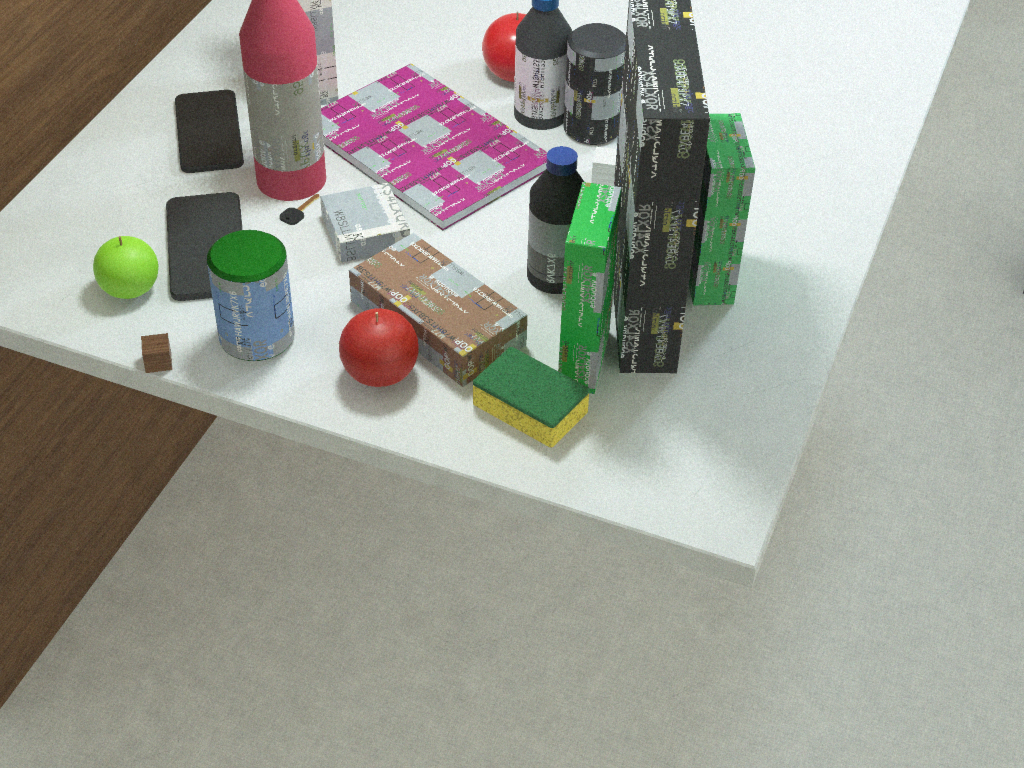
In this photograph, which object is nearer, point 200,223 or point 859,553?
point 200,223

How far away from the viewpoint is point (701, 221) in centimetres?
155.7

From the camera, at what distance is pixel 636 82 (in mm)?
1401

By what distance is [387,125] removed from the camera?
1801 mm

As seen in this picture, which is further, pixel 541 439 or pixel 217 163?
pixel 217 163

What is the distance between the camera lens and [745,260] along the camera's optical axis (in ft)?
5.484

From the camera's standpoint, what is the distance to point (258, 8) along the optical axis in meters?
1.581

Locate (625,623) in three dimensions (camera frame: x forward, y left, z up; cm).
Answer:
(232.6, -16.5, -34.7)

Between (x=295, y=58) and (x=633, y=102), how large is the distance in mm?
377

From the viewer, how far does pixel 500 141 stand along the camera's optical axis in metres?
1.784

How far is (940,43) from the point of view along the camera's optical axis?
77.31 inches

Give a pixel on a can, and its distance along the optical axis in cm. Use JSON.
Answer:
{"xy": [251, 294], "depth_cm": 148.7}

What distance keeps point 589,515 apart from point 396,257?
351 millimetres

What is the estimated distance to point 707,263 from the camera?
1581 mm

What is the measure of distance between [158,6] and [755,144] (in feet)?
2.647

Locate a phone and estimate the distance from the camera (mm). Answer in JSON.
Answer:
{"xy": [208, 131], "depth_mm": 1797}

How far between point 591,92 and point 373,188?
26.4cm

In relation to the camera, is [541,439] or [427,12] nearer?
[541,439]

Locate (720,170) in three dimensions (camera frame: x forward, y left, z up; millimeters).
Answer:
(1499, -195, 199)
